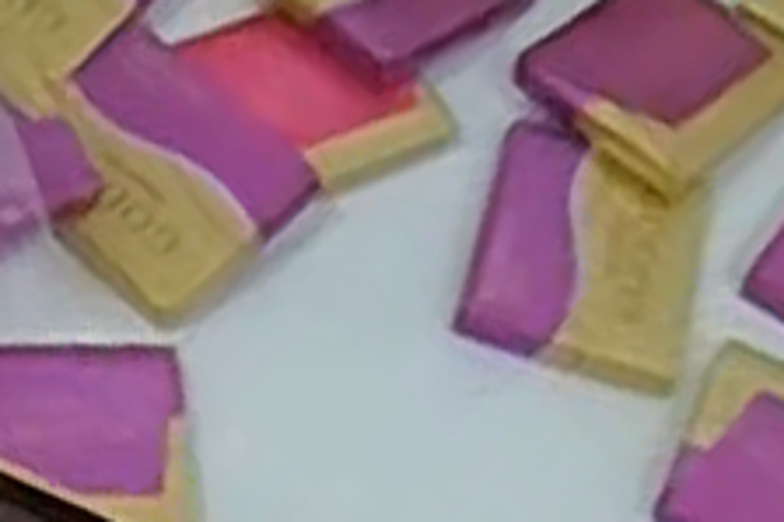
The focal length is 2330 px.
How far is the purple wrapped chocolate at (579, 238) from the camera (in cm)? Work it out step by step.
Edges: (478, 225), (696, 289)
Real size ~ 3.3 cm
Size in pixels = sqrt((696 - 478)**2 + (289 - 225)**2) = 227 px
Distance from the camera = focal length * real size / size in pixels = 2330 * 3.3 / 227 = 33.9 cm
